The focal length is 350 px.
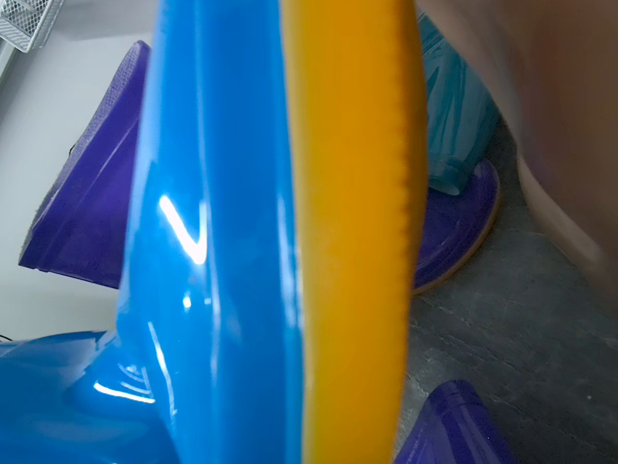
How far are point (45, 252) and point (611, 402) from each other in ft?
1.15

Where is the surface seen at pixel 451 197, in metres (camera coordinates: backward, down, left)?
(-0.291, -0.025, -0.112)

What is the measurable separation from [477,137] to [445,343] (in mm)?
155

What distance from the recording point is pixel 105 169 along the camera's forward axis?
0.19 metres

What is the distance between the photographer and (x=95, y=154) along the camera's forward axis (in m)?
0.18

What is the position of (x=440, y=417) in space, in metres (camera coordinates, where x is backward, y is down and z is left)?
(-0.218, 0.106, -0.080)

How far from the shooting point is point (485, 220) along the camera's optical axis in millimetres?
292

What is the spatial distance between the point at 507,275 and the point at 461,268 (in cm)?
3.5

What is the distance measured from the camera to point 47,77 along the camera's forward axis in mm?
476

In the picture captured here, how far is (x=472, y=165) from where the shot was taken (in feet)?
0.95

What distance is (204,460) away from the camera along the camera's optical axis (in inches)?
2.00

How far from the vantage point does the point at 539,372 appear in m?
0.24

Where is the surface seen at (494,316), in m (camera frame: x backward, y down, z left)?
(-0.271, 0.059, -0.136)

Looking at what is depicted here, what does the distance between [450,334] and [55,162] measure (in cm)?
59.2

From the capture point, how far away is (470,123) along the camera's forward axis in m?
0.30

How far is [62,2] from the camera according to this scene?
1.416 ft
